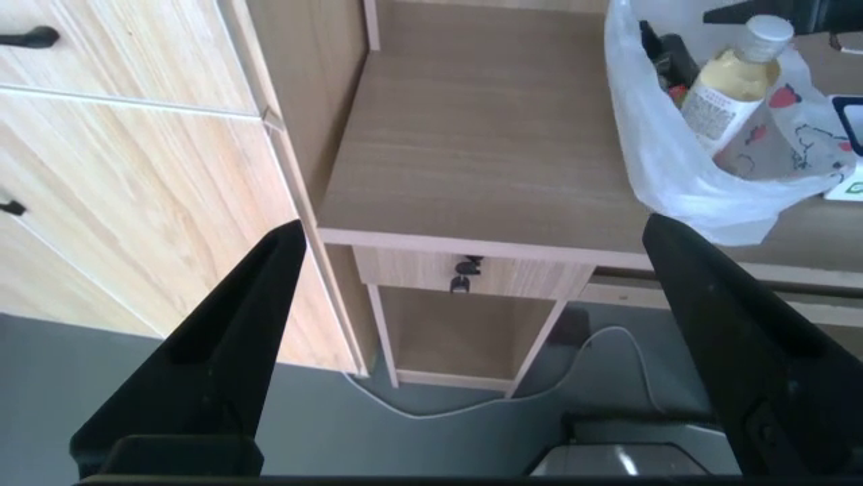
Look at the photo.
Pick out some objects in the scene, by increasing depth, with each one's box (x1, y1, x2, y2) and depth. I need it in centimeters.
1. wooden cabinet: [0, 0, 258, 113], 35.2 cm
2. white plastic bag: [604, 0, 854, 246], 39.3 cm
3. plastic bottle: [681, 15, 794, 157], 40.9 cm
4. wooden cabinet: [0, 213, 158, 336], 87.1 cm

